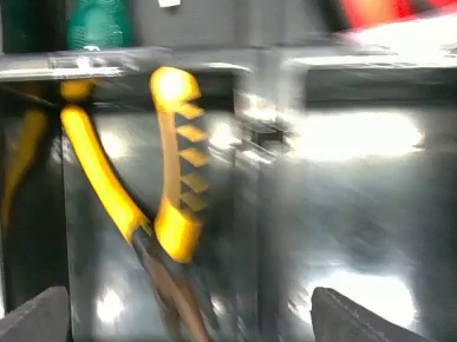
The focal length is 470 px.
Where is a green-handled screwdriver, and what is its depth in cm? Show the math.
Pixel: (102, 13)
Endpoints: (76, 2), (126, 2)
Apparent span = 126 - 76 = 50 px
Actual span ≈ 2.5 cm
Distance from the camera = focal length × actual span / apparent span = 470 × 2.5 / 50 = 23.5 cm
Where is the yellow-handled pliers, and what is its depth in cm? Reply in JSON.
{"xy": [164, 202], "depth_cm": 20.1}
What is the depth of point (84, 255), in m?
0.266
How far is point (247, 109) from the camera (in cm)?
17.8
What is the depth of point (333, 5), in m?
0.232
